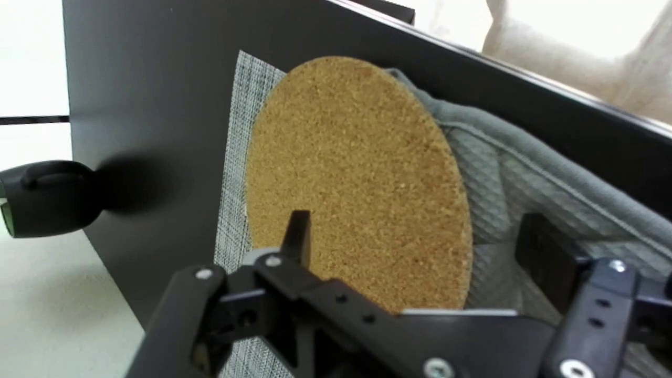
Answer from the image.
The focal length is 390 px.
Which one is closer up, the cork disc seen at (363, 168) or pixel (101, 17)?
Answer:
The cork disc seen at (363, 168)
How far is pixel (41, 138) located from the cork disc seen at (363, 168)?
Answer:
0.971 metres
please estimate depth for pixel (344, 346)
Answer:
0.080 metres
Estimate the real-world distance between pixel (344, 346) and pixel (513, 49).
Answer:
0.973 metres
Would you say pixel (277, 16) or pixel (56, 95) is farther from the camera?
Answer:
Pixel (56, 95)
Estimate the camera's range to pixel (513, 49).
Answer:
0.890 metres
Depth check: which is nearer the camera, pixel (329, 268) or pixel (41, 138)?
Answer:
Pixel (329, 268)
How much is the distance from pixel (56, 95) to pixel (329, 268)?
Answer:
0.990 metres
